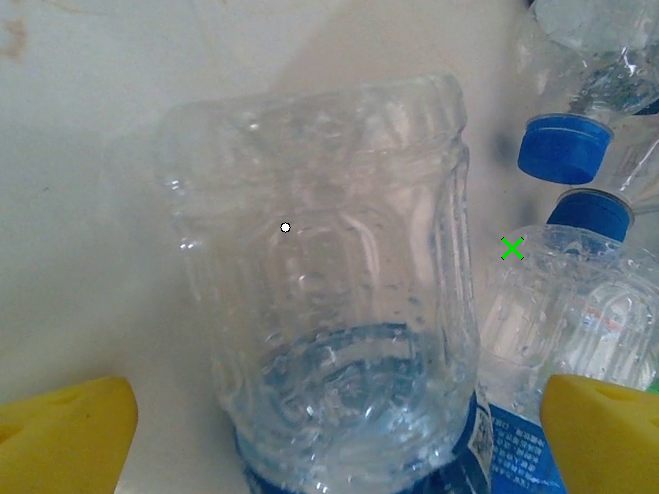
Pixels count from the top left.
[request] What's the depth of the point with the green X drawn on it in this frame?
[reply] 17.7 cm.
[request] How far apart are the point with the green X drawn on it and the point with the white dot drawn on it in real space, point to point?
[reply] 10.9 cm.
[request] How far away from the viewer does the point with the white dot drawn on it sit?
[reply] 12.0 cm.
